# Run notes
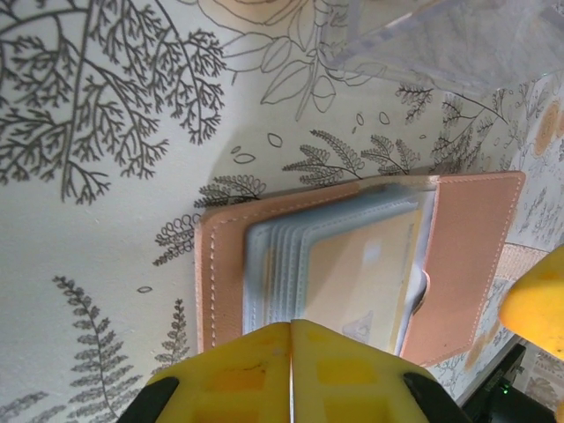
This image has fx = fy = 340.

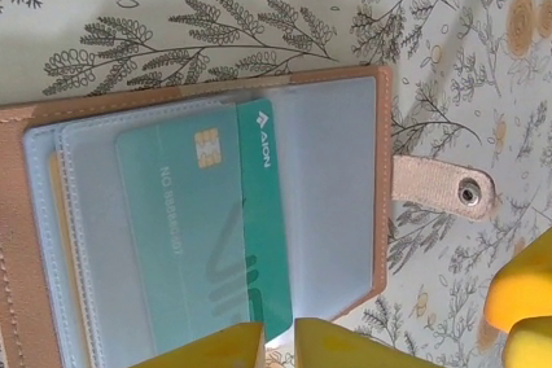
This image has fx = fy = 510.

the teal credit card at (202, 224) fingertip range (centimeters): 6
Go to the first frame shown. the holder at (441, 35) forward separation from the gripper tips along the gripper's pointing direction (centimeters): 7
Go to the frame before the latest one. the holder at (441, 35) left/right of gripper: right
